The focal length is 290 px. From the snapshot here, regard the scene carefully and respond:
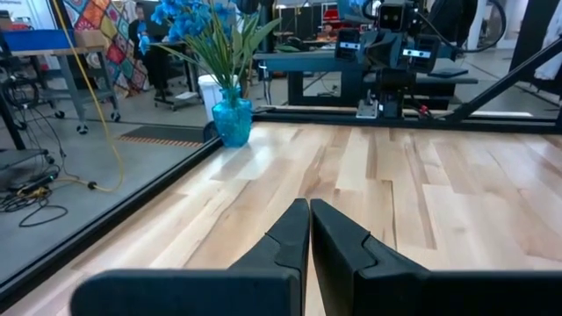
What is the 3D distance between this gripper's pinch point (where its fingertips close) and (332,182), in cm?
37.1

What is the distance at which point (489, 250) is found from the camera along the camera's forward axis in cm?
31.3

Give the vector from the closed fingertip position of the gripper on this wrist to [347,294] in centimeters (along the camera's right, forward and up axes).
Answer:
(0.4, -4.6, -1.1)

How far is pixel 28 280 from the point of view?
291 mm

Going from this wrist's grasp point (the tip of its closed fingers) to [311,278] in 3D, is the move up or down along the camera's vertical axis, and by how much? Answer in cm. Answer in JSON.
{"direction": "down", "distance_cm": 10.2}

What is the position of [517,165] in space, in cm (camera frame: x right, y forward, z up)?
(41.4, 49.7, -0.9)

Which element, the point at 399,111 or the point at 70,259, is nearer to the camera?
the point at 70,259

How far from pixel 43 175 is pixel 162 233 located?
290.9 cm

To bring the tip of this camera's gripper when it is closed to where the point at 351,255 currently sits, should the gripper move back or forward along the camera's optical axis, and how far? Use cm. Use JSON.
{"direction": "back", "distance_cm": 4.6}

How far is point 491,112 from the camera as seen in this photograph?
73.5 centimetres

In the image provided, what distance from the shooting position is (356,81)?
1058 millimetres

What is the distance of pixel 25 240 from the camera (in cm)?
172.0

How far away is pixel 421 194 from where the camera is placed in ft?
1.398

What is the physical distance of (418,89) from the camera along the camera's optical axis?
97.9 centimetres

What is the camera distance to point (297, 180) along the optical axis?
1.592ft

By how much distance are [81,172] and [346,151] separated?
281.7cm

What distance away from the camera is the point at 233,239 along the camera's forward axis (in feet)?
1.156

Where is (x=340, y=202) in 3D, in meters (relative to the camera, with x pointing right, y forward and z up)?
(0.083, 0.419, -0.062)

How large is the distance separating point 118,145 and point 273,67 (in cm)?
276.0

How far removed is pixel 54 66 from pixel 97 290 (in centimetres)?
500.8

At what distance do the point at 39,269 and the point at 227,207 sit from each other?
21.9cm

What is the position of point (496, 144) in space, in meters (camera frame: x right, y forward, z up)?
(0.440, 0.581, 0.033)

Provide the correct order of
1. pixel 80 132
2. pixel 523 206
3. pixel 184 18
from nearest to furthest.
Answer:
pixel 523 206 → pixel 184 18 → pixel 80 132

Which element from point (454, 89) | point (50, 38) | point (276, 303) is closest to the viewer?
point (276, 303)

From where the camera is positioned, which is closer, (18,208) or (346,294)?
(346,294)

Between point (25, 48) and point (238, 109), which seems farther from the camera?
point (25, 48)

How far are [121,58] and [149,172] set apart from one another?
3368 millimetres
